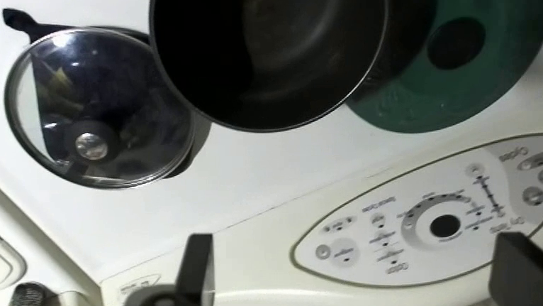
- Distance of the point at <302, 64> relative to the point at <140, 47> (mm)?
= 161
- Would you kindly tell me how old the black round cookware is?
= Sorry, the photo can't show that.
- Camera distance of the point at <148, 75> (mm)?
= 522
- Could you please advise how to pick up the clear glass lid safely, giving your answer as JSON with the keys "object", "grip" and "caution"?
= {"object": "clear glass lid", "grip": "hold it by the knob in the middle", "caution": "lift it gently and avoid knocking the glass against other items"}
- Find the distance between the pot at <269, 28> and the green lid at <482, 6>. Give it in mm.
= 221
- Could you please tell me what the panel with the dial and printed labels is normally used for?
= Choosing the appliance's settings.
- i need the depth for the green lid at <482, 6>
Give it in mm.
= 551
